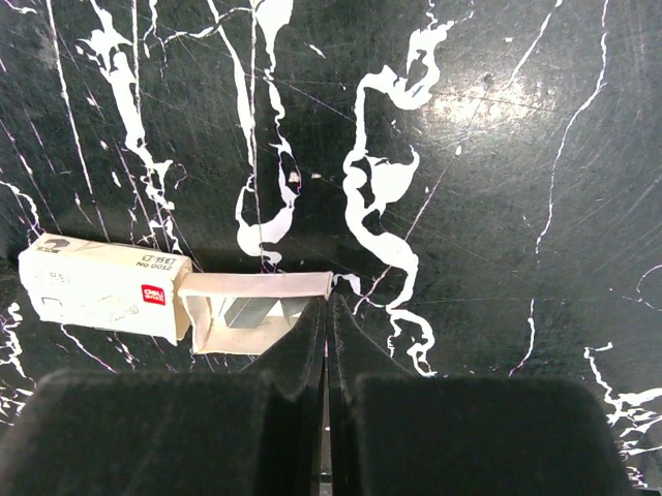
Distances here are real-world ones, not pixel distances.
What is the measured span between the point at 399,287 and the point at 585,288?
6.8 centimetres

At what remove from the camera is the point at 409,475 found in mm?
28

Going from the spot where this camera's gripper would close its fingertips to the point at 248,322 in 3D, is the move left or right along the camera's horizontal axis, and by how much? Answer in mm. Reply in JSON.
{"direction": "left", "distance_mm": 30}

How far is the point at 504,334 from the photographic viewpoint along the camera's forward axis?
0.544 feet

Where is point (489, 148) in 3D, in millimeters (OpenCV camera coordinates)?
(47, -31, 120)

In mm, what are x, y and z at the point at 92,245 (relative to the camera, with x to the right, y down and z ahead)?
(-86, -2, 146)

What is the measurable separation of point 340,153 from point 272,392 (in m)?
0.10

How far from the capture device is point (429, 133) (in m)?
0.12

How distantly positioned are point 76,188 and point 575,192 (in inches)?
6.48

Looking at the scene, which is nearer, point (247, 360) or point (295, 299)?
point (295, 299)

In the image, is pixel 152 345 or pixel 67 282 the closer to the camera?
pixel 67 282

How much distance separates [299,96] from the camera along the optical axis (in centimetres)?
11.4

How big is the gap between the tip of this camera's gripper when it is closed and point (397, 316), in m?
0.03

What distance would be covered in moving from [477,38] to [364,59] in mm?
29

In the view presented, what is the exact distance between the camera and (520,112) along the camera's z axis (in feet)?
0.37

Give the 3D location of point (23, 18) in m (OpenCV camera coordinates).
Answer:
(-0.082, -0.062, 0.107)

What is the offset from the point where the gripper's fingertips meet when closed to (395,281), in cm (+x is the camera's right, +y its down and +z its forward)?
(2.6, -0.9, 0.4)

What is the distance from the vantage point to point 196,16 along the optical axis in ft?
0.34

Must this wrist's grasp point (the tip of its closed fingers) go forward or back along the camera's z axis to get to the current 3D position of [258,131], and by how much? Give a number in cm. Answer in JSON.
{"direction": "back", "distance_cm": 2.8}

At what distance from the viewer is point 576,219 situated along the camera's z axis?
5.19 inches

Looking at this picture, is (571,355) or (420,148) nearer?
(420,148)

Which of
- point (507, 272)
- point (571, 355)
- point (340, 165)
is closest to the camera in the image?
point (340, 165)

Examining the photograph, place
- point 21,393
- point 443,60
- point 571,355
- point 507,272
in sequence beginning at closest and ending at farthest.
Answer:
point 443,60 → point 507,272 → point 571,355 → point 21,393

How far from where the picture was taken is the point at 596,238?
0.445ft

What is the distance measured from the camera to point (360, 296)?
0.520ft

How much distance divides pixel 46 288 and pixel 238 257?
0.07 meters
